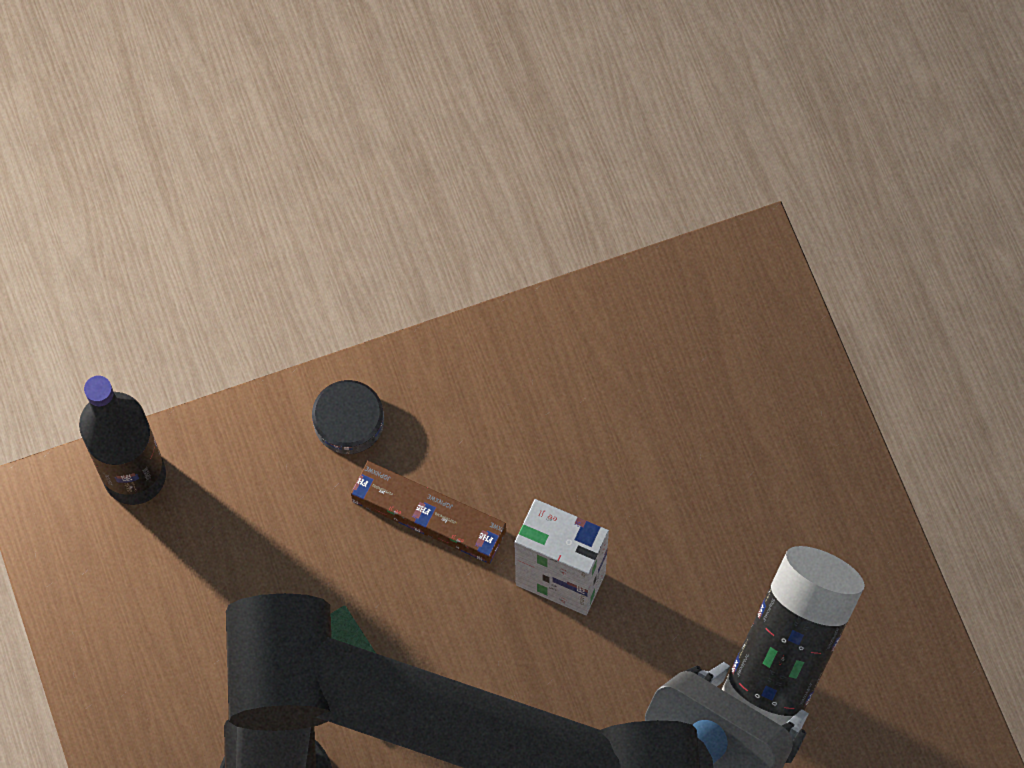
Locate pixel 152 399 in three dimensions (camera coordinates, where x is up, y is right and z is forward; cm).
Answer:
(-2.4, -56.1, 444.5)

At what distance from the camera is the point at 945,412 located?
14.520 feet

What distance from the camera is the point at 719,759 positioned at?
113.05 inches

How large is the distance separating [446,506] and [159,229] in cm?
134.5

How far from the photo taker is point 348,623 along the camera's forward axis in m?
3.305

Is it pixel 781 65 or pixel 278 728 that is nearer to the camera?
pixel 278 728

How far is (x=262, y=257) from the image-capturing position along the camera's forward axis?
14.851 ft

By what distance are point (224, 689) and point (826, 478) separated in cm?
75.5

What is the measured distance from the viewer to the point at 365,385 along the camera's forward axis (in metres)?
3.409

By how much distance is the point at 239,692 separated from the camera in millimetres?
2708

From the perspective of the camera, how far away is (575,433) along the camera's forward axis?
3.420 metres

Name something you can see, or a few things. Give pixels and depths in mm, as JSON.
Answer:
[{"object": "box", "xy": [560, 557], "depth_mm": 3185}]

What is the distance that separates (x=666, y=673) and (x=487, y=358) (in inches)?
17.54

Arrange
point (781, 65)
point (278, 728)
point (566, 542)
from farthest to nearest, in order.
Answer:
1. point (781, 65)
2. point (566, 542)
3. point (278, 728)

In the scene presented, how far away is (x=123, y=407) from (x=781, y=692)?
80.8 centimetres

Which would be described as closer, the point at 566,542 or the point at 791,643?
the point at 791,643

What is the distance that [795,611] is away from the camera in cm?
292.7

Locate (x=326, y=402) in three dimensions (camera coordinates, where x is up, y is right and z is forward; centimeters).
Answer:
(-2.2, -22.2, 340.0)
